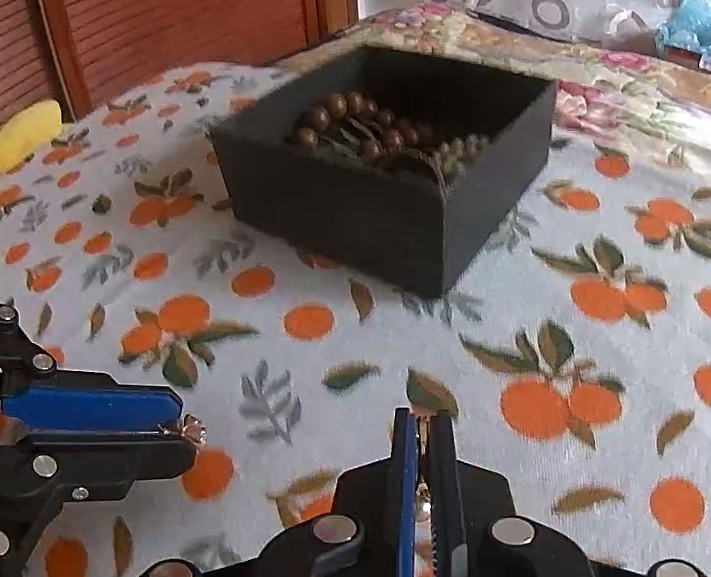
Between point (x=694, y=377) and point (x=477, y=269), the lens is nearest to point (x=694, y=377).
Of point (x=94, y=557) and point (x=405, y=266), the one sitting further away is point (x=405, y=266).
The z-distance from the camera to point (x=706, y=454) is fifteen centimetres.
